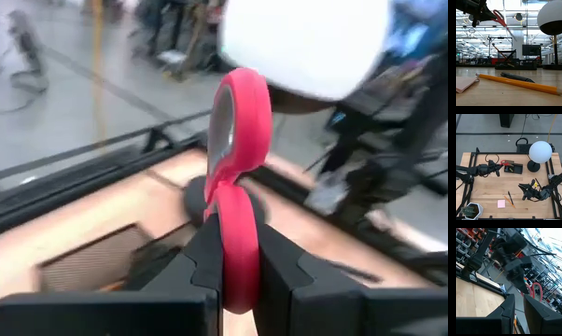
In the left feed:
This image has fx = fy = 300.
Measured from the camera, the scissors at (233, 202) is nine centimetres away.
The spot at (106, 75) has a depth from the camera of three hundred fifty-three centimetres.
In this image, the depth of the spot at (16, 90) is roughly two hundred fifty-five centimetres.
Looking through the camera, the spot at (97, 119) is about two hundred sixty-one centimetres away.
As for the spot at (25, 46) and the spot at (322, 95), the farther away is the spot at (25, 46).
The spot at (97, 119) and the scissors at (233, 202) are two hundred eighty centimetres apart.
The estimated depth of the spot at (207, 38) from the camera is four hundred forty-eight centimetres.
